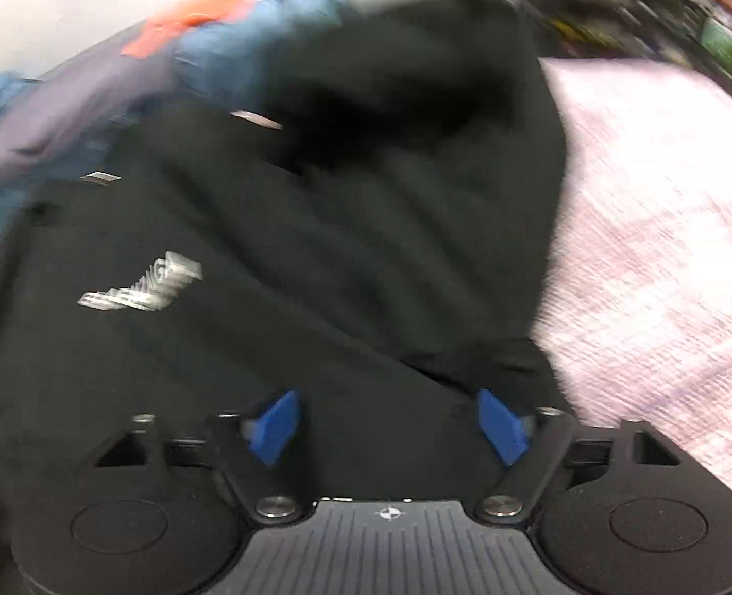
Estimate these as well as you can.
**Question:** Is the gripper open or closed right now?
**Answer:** The gripper is open, with its two blue-tipped fingers apart.

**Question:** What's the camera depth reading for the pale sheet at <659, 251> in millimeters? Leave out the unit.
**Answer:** 134

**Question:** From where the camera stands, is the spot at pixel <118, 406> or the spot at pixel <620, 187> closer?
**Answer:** spot at pixel <118, 406>

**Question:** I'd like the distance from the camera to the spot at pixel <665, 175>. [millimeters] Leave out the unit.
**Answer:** 152

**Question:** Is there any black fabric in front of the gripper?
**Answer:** Yes, a large piece of black fabric is spread out in front of it.

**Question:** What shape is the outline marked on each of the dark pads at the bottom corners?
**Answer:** Each pad is marked with a round, roughly oval outline.

